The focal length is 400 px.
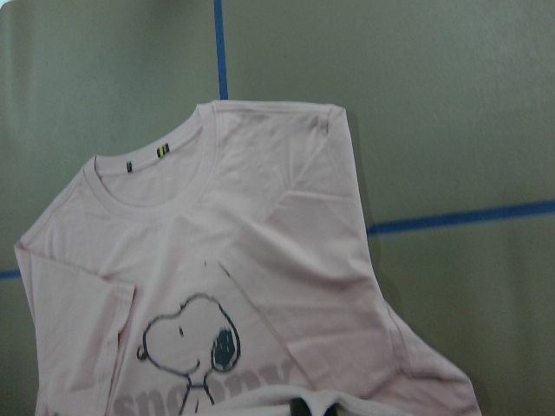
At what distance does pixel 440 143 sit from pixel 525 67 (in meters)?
0.088

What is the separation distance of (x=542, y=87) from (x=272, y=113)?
0.233 metres

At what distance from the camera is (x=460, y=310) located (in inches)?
12.47

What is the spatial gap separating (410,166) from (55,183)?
0.435 meters

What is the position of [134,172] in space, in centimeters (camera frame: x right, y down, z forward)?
(-16.6, -3.9, 46.4)

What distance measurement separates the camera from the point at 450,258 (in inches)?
12.79

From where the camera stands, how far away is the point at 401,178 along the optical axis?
13.73 inches

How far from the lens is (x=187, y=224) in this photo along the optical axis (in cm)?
42.5

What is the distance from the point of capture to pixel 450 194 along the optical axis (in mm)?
332

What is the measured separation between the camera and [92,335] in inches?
17.80

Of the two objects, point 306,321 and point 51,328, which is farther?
point 51,328

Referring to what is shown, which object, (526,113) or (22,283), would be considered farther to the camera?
(22,283)

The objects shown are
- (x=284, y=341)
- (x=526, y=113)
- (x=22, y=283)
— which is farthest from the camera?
(x=22, y=283)

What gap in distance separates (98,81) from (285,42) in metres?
0.256

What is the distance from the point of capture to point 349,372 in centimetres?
34.1

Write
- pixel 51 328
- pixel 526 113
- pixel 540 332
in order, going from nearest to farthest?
pixel 540 332, pixel 526 113, pixel 51 328

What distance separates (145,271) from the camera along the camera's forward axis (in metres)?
0.436

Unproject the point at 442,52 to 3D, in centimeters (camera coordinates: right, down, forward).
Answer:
(14.4, -13.6, 35.2)

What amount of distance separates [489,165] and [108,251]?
39.9cm

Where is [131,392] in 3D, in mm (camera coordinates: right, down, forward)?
(-155, 195, 421)

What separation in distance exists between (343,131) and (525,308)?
205mm

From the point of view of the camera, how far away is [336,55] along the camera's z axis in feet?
1.280

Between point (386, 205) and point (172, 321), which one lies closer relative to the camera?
point (386, 205)
